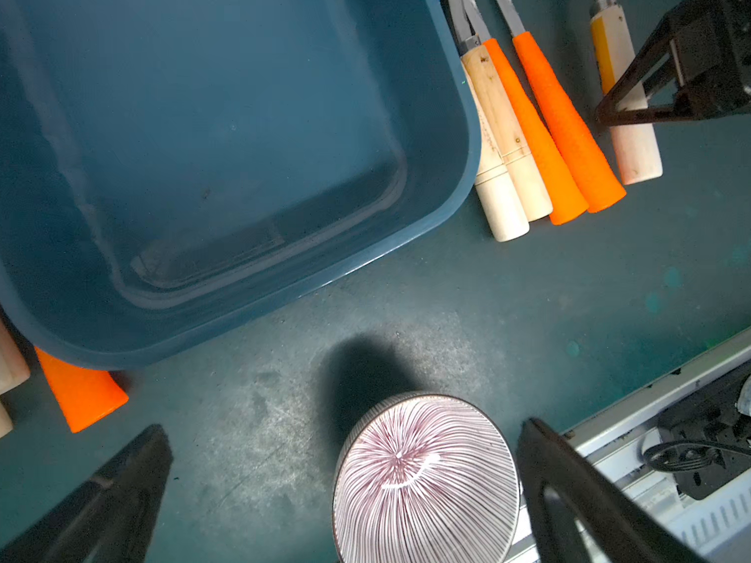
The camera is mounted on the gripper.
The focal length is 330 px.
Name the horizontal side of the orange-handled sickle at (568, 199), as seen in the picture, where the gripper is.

left

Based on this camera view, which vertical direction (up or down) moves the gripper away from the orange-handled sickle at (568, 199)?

down

